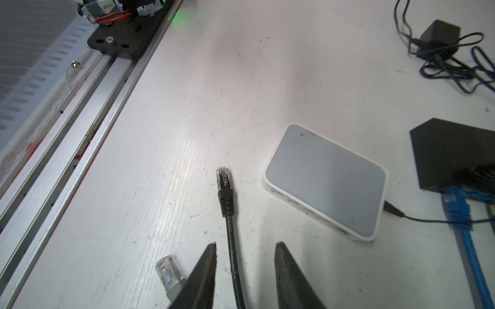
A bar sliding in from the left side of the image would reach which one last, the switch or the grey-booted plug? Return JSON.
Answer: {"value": "the switch"}
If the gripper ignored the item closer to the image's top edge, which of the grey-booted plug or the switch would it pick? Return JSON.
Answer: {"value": "the grey-booted plug"}
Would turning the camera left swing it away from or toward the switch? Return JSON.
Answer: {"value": "away from"}
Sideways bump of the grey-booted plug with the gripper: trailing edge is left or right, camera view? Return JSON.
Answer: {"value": "right"}
